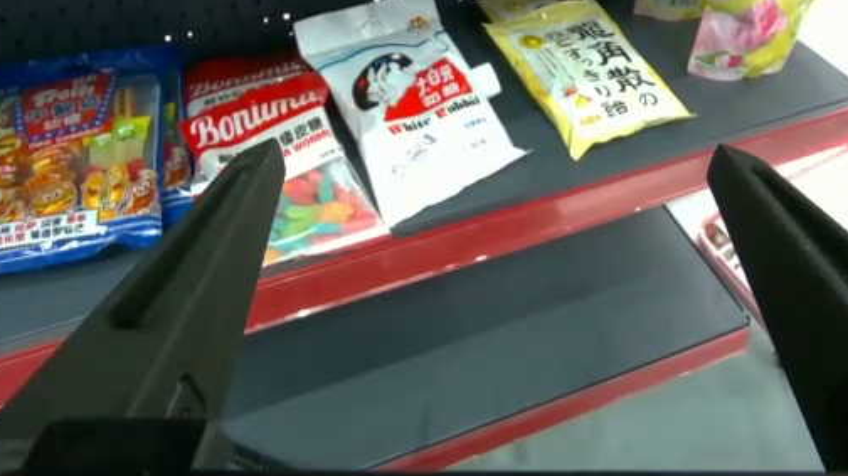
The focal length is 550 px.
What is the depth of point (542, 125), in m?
0.515
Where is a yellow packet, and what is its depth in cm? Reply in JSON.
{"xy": [603, 95], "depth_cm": 51.2}
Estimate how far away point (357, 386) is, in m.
0.755
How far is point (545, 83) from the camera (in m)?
0.521
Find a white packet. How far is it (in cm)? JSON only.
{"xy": [379, 47], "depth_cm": 51.4}
